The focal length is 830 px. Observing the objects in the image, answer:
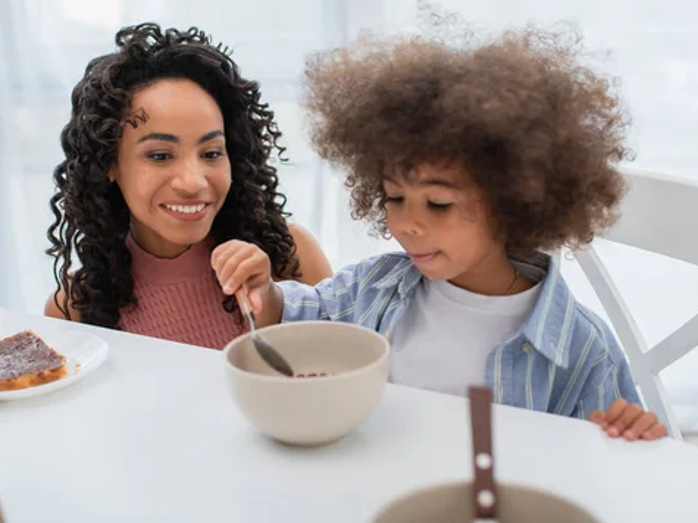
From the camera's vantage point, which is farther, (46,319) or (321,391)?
(46,319)

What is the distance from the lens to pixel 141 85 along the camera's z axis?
51.0 inches

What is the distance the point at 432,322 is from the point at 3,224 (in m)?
1.73

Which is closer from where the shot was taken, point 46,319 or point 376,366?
point 376,366

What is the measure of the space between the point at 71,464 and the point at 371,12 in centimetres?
169

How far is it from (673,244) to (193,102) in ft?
2.38

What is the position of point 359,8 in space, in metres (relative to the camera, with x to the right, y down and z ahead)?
(0.03, -0.66, 2.15)

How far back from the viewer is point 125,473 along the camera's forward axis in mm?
682

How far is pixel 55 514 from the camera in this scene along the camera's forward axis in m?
0.63

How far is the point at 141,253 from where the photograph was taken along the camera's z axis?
1.44 meters

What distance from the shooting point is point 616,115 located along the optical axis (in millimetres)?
993

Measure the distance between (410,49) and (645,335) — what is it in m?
1.53

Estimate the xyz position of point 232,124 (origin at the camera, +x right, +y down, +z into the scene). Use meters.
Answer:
(-0.19, -0.23, 1.39)

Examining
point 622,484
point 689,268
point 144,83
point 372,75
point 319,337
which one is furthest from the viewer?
point 689,268

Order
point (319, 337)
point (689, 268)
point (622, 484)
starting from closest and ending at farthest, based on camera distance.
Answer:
point (622, 484)
point (319, 337)
point (689, 268)

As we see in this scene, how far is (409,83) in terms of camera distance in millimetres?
929

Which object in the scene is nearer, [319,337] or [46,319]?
[319,337]

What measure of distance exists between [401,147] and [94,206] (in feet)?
2.14

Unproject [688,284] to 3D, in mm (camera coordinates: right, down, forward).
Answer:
(905, 61, 2208)

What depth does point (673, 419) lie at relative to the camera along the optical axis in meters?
1.04

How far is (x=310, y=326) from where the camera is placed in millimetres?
799

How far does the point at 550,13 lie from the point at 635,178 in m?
1.17

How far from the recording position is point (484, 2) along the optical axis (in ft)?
6.96
